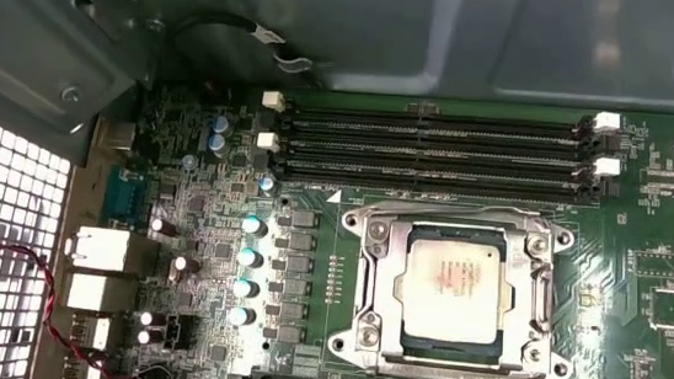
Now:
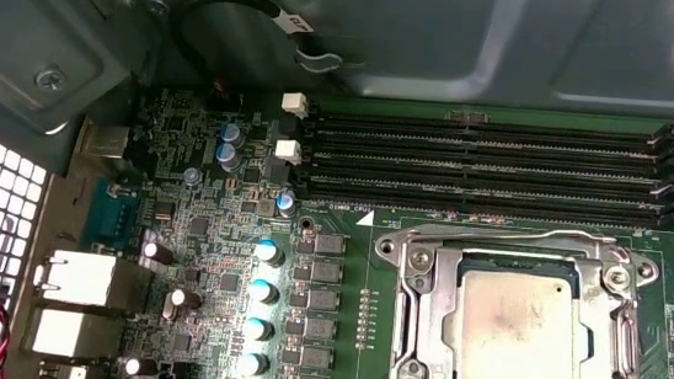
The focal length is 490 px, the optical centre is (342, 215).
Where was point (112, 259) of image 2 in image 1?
[127, 233]
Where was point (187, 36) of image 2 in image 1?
[181, 46]
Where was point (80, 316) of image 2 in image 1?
[103, 279]
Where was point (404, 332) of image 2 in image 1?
[363, 290]
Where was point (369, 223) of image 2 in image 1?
[337, 200]
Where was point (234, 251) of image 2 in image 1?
[226, 225]
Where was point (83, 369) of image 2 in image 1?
[106, 321]
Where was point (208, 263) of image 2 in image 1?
[204, 235]
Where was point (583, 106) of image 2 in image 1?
[520, 99]
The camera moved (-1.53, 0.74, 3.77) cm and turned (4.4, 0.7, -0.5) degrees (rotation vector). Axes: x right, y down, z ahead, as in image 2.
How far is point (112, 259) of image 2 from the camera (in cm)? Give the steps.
Match in image 1: (127, 233)
Lens distortion: small
With the camera's turn undone = (127, 233) rotated by (-4.4, -0.7, 0.5) degrees = (118, 269)
Shift in y = 269 - 259 = 10 px
Pixels from centre = 269 - 215 = 54 px
Depth = (focal length × move down - pixels from centre × move ahead) / shift = (490 × 0.74 - 54 × 3.77) / 10 = (362.6 - 203.58) / 10 = 159.02 / 10 = 15.9 cm
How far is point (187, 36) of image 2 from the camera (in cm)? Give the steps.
Match in image 1: (181, 46)
Lens distortion: small
With the camera's turn undone = (181, 46) rotated by (-4.4, -0.7, 0.5) degrees = (179, 85)
Shift in y = 85 - 36 = 49 px
Pixels from centre = 85 - 215 = -130 px
Depth = (focal length × move down - pixels from centre × move ahead) / shift = (490 × 0.74 - (-130) × 3.77) / 49 = (362.6 - (-490.1)) / 49 = 852.7 / 49 = 17.4 cm
